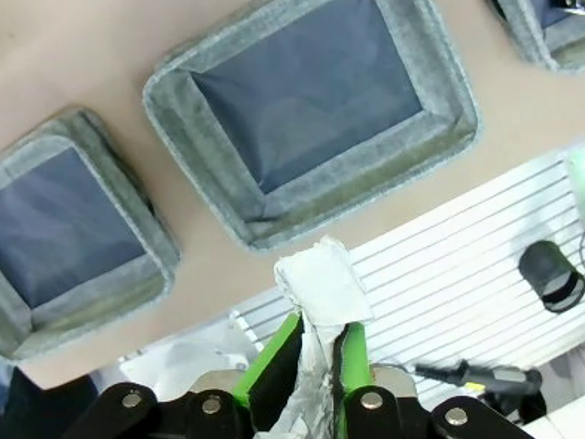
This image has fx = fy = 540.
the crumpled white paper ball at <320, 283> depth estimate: 6.2 inches
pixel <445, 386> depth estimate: 38.1 inches
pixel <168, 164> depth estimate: 23.7 inches
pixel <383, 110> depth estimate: 22.8 inches
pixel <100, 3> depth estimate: 20.3 inches
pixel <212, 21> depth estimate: 21.0 inches
